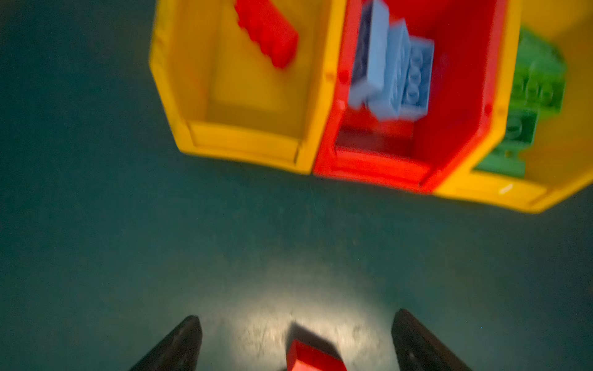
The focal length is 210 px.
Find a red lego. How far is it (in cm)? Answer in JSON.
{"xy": [268, 28], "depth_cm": 19.1}
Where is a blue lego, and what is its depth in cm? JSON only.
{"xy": [417, 91], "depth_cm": 20.0}
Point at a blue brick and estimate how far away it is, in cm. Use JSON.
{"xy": [371, 47], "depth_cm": 16.5}
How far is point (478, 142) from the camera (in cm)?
16.2
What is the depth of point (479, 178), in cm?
19.0
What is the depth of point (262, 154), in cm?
18.5
